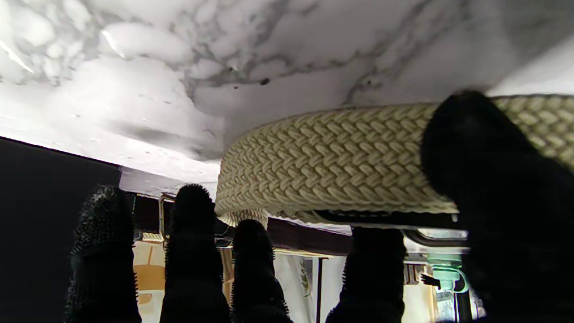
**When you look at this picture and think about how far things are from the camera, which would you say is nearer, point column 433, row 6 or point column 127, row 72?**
point column 433, row 6

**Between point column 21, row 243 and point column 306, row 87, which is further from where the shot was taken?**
point column 21, row 243

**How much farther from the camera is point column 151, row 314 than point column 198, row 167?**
50.9 cm

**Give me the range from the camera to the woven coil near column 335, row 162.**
9.0 cm

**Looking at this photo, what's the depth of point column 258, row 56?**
8.0 cm

